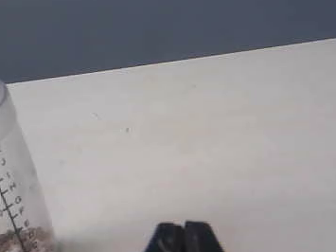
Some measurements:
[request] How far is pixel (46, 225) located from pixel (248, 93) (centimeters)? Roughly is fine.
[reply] roughly 28cm
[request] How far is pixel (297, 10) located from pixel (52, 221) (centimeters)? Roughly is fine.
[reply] roughly 64cm
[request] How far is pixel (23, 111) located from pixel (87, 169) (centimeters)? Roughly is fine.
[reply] roughly 16cm
